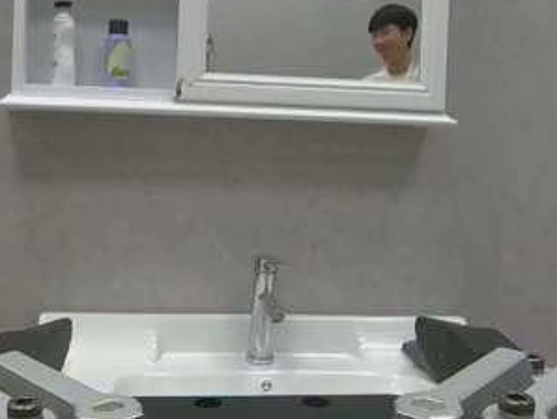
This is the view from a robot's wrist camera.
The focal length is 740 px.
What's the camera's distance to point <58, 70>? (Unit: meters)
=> 1.20 m
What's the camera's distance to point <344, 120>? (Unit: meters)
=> 1.28 m
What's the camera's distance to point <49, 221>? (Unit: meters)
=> 1.30 m
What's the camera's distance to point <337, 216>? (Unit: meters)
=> 1.41 m
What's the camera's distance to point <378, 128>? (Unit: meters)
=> 1.39 m
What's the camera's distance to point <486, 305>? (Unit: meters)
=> 1.49 m
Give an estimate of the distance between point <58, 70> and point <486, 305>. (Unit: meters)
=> 0.93 m
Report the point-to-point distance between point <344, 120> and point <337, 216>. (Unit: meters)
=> 0.21 m
